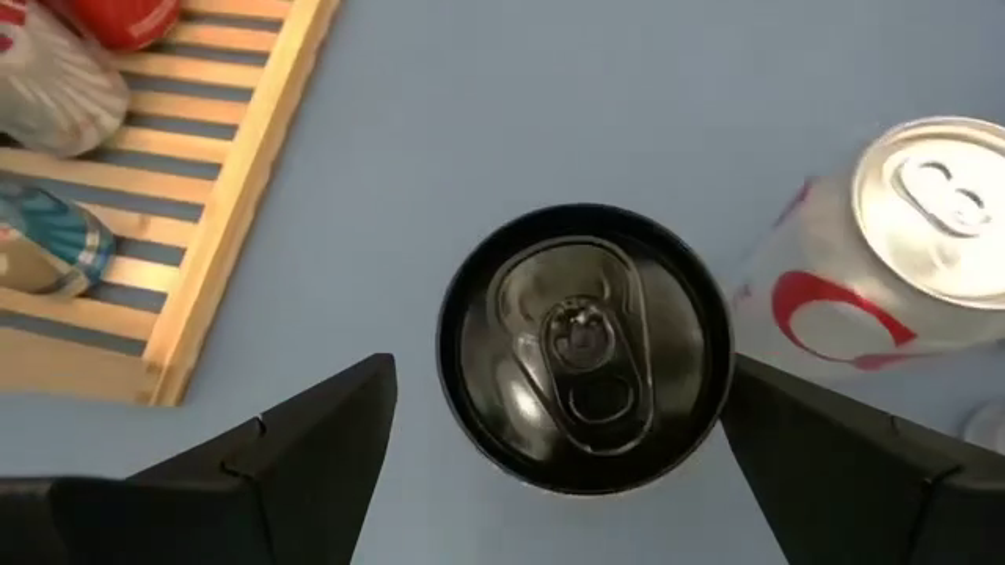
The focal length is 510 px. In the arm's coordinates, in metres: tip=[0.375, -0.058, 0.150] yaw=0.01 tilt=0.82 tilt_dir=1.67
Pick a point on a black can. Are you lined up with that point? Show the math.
Black can: pixel (584, 349)
Spot straight below the gripper: (554, 374)
Error right in the picture ~ 0.006 m
Error up in the picture ~ 0.001 m
Picture right, in the arm's axes = (cos(yaw), sin(yaw)) = (cos(0.01), sin(0.01)) = (1.000, 0.010)
Picture up, in the arm's axes = (-sin(yaw), cos(yaw)) = (-0.010, 1.000)
Move = error right * picture right + error up * picture up = 0.006 * (1.000, 0.010) + 0.001 * (-0.010, 1.000) = (0.006, 0.001) m
New position = tip + move = (0.375, -0.058) + (0.006, 0.001) = (0.381, -0.057) m
Length of the move = sqrt(0.006**2 + 0.001**2) = 0.006 m
Lined up (within 0.02 m)? 0.006 < 0.02, so yes
